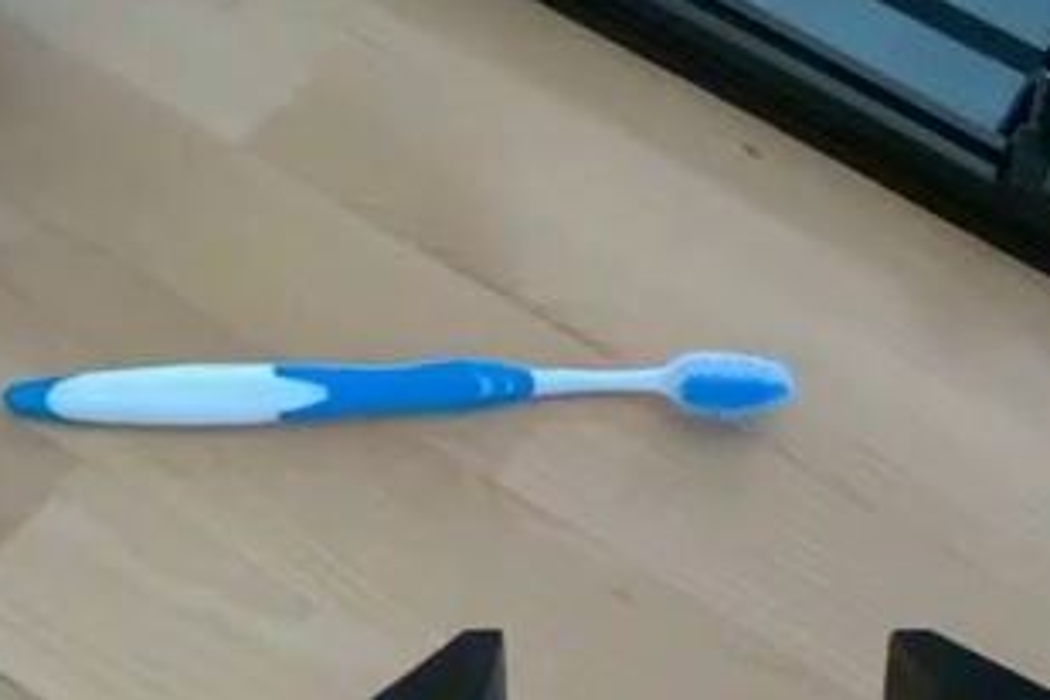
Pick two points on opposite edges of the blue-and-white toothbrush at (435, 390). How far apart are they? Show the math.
Physical size: about 18.1 cm
Edge pixels: (4, 399), (793, 384)
Apparent size = sqrt((793 - 4)^2 + (399 - 384)^2) = 789 px
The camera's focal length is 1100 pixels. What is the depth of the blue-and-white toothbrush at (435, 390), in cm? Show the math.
Depth = focal length * physical size / apparent size = 1100 * 18.1 / 789 = 25.2 cm
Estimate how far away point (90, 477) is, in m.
0.244
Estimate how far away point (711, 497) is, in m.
0.268
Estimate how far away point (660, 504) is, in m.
0.265
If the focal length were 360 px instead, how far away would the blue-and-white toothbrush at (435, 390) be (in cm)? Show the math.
Depth = focal length * physical size / apparent size = 360 * 18.1 / 789 = 8.3 cm
